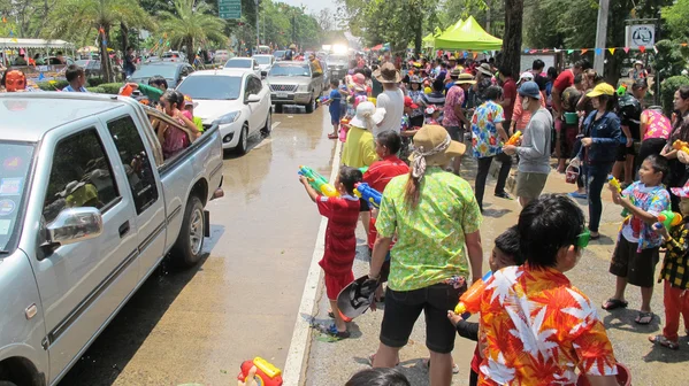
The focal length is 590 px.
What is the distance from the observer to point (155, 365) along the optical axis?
4186 millimetres

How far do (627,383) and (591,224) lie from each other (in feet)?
15.7

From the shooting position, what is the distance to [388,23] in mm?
32221

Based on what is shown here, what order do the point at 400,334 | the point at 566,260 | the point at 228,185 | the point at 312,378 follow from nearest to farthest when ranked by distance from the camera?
the point at 566,260, the point at 400,334, the point at 312,378, the point at 228,185

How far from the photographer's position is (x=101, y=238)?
376cm

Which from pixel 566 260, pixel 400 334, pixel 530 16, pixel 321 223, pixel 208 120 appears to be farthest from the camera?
pixel 530 16

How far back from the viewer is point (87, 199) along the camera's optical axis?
3840 mm

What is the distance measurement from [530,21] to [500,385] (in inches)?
1277

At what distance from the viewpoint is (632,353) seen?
436 centimetres

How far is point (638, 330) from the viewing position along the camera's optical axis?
4.68 metres

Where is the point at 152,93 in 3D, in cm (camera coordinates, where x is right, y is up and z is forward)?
(-307, 159, 934)

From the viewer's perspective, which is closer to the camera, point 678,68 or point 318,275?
point 318,275

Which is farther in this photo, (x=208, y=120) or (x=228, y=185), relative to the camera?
(x=208, y=120)

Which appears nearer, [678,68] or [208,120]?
[208,120]

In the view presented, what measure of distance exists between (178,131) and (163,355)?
9.44 ft

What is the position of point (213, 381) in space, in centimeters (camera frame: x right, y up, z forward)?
(-90, -130, 401)

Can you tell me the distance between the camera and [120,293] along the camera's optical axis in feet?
13.4

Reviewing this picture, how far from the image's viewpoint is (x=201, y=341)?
14.9 feet

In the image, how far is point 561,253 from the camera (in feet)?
7.12

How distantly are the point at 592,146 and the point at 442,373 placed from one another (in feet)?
13.4

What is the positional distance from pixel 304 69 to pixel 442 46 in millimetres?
4662

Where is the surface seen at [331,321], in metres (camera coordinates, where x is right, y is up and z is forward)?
(-0.11, -1.08, 4.91)

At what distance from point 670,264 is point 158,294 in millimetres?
4241
